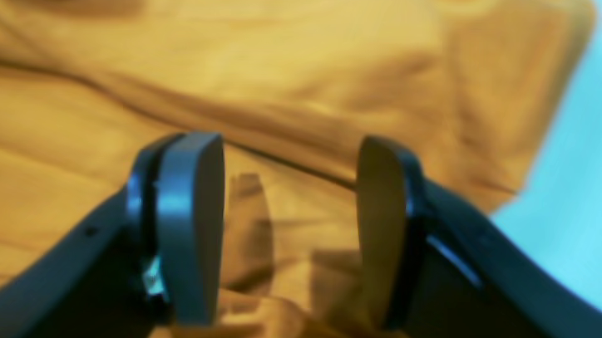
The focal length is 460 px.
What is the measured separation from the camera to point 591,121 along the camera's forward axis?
0.186 meters

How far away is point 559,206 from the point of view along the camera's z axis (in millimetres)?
181

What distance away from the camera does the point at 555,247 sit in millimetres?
179

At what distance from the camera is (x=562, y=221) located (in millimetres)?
181

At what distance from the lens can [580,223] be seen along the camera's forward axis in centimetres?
18.2
